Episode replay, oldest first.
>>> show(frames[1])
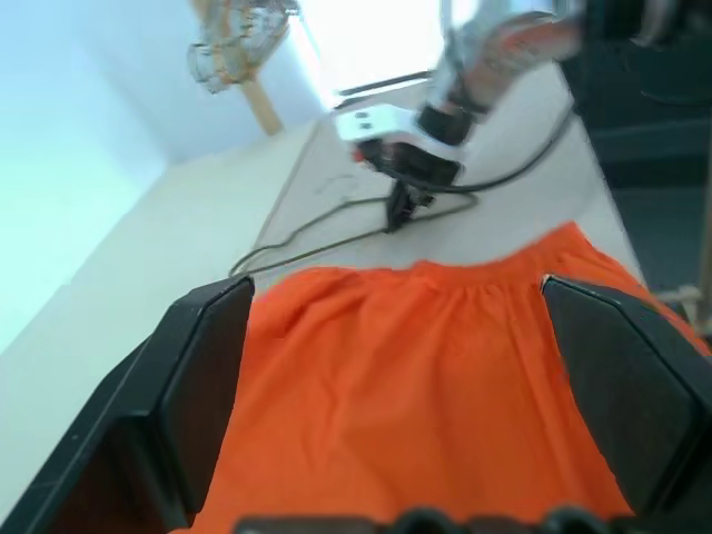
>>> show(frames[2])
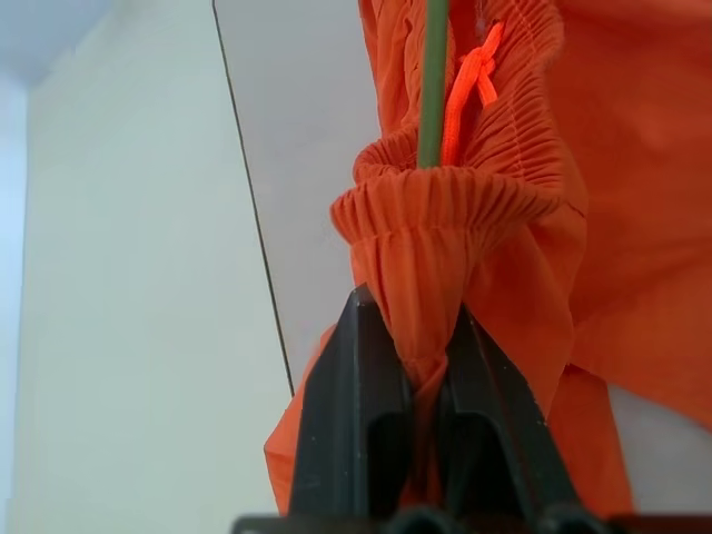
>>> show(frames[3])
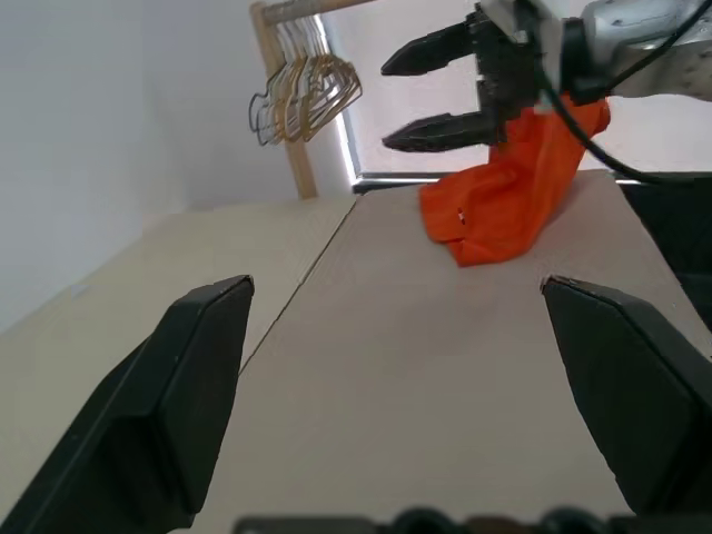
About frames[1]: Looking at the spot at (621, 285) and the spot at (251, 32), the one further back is the spot at (251, 32).
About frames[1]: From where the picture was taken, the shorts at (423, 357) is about 28.5 cm away.
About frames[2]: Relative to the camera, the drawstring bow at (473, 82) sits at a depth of 10.5 cm.
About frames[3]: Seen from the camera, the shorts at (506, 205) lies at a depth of 56.8 cm.
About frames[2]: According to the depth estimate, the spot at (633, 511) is 17.5 cm from the camera.
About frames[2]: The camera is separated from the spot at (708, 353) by 16.5 cm.
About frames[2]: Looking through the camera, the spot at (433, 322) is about 6.4 cm away.
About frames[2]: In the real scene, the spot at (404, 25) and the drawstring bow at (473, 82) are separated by 4.0 cm, point to point.
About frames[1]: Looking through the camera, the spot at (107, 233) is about 78.1 cm away.
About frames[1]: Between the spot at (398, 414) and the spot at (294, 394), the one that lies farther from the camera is the spot at (294, 394).
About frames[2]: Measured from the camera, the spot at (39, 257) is 55.8 cm away.
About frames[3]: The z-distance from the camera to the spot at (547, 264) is 45.1 cm.
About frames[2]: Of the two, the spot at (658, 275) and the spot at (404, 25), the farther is the spot at (658, 275).
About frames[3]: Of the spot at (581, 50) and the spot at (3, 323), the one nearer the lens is the spot at (581, 50).
